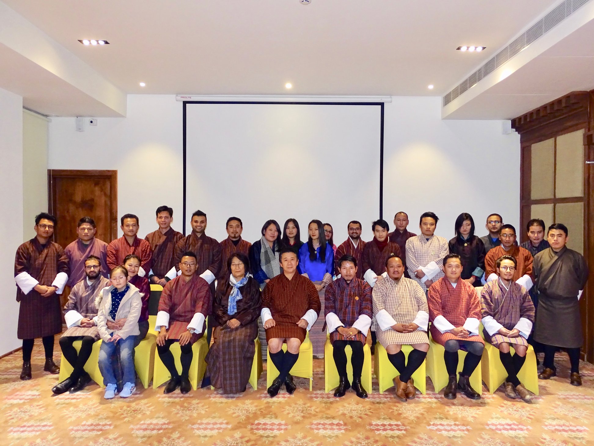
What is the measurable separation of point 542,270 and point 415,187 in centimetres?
210

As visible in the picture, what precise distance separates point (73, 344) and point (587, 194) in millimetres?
4938

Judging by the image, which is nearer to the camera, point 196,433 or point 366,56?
point 196,433

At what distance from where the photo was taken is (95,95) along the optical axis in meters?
4.59

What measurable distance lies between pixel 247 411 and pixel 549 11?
3.74 meters

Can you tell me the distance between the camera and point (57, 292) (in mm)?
3719

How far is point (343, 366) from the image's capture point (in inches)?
129

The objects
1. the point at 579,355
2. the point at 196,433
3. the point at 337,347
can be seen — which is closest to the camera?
the point at 196,433

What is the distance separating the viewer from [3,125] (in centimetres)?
406

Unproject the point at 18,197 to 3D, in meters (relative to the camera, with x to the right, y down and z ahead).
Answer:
(-2.89, -0.26, 4.29)

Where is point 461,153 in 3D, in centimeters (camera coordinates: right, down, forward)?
(220, -92, 552)

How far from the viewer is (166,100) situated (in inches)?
215

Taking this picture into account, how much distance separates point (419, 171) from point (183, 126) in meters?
3.19

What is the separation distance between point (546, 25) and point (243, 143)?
3.53 m

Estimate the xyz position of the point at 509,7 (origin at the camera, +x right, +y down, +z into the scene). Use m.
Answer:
(1.60, -1.63, 3.12)

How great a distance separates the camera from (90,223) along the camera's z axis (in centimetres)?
390

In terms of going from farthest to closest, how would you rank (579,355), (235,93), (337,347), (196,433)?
(235,93)
(579,355)
(337,347)
(196,433)

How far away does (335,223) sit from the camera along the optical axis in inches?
216

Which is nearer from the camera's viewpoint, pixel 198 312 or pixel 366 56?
pixel 198 312

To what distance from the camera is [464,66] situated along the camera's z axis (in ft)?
14.4

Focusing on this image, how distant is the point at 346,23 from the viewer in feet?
11.1

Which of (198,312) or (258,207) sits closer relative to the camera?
(198,312)

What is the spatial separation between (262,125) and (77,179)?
256 cm
